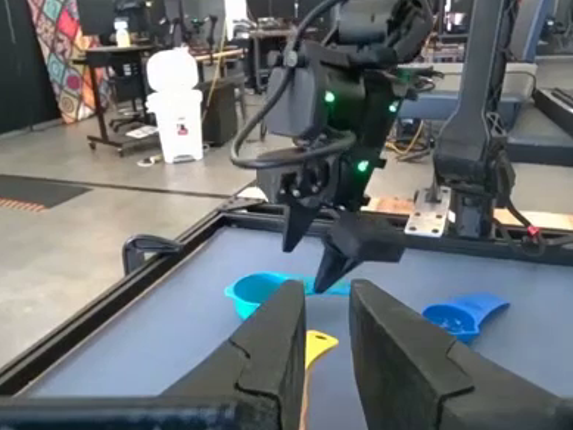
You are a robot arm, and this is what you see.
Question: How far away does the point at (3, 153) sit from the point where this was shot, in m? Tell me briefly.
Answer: From the lens, the point at (3, 153) is about 4.709 m away.

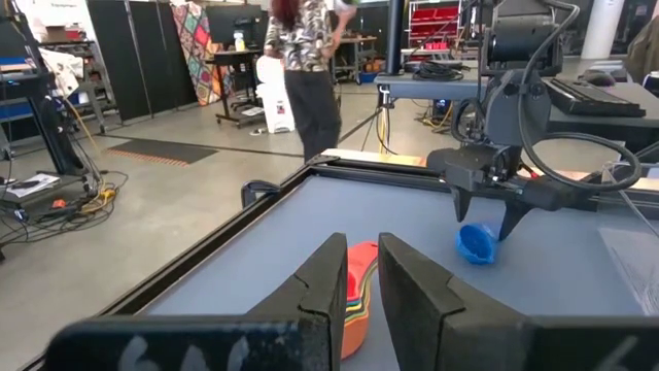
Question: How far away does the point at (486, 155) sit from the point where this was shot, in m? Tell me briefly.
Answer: From the lens, the point at (486, 155) is about 0.411 m away.

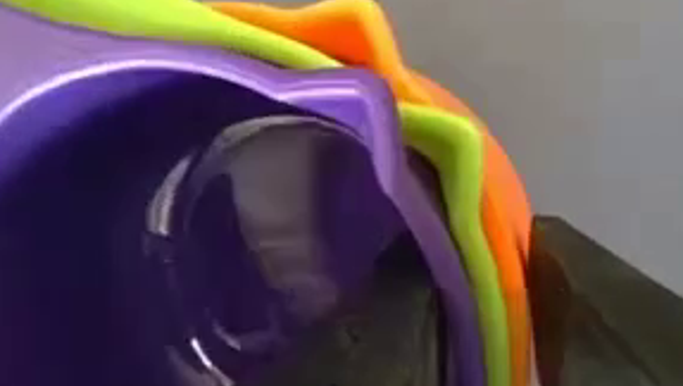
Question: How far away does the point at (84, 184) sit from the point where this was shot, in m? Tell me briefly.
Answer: From the lens, the point at (84, 184) is about 0.113 m away.

